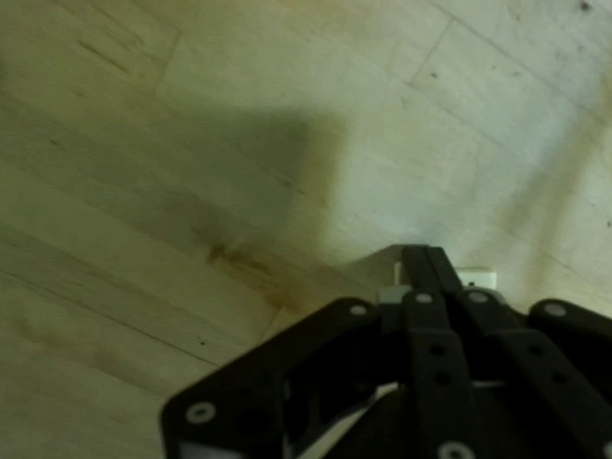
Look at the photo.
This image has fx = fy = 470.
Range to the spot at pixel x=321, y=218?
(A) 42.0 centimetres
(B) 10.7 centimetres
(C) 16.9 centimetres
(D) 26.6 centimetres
C

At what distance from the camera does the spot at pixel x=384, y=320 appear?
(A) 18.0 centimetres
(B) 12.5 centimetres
B

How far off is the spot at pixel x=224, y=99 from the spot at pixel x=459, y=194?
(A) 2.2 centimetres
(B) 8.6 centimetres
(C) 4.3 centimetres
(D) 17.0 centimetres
B

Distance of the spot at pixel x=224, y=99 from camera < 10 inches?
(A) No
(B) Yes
B

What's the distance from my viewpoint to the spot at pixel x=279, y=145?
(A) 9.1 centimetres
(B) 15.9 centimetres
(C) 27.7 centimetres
B

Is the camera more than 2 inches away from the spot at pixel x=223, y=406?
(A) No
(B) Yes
B

